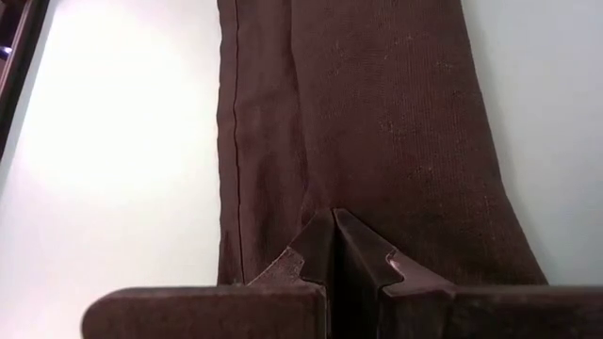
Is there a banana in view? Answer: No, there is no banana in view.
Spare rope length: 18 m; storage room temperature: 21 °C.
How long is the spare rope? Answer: 18 m
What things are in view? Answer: A dark brown cloth on a white surface, with dark gripper fingers at the bottom edge.
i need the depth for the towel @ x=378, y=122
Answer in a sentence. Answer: The depth of the towel @ x=378, y=122 is 11.0 cm.
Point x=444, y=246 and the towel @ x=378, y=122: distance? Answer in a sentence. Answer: The Euclidean distance from point x=444, y=246 to the towel @ x=378, y=122 measures 4.7 cm.
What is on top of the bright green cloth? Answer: The cloth is dark brown, not green.
